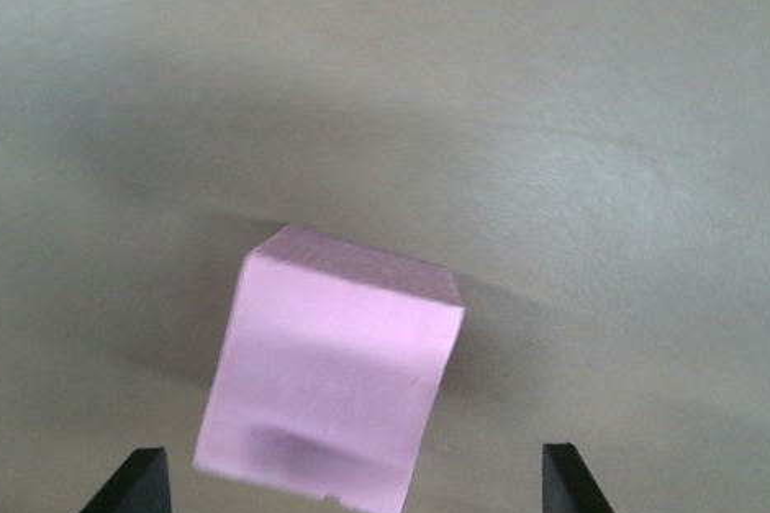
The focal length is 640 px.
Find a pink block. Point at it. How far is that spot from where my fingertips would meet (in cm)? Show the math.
Where the fingertips would meet: at (356, 453), depth ≈ 16.4 cm
Pink block: at (341, 326), depth ≈ 16.8 cm
Ahead = object depth − fingertip depth = 16.8 − 16.4 = 0.4 cm
Right of the fingertips ≈ -0.4 cm
Down from the fingertips ≈ -3.2 cm
Total distance = √(ahead² + right² + down²) = √(0.4² + (-0.4)² + (-3.2)²) = 3.2 cm
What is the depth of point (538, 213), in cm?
22.3
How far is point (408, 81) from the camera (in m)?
0.219
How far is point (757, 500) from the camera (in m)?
0.234
